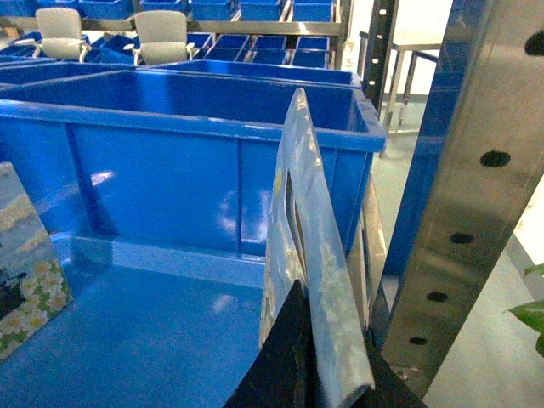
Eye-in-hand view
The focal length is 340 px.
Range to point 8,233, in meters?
Close to 0.289 meters.
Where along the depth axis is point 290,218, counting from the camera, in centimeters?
I'd estimate 12.6 centimeters.
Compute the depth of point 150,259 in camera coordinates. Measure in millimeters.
I'd say 401 millimeters.
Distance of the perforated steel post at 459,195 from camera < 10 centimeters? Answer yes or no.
no
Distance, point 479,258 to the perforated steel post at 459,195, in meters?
I'd say 0.049 meters.
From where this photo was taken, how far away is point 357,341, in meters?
Around 0.067 meters.
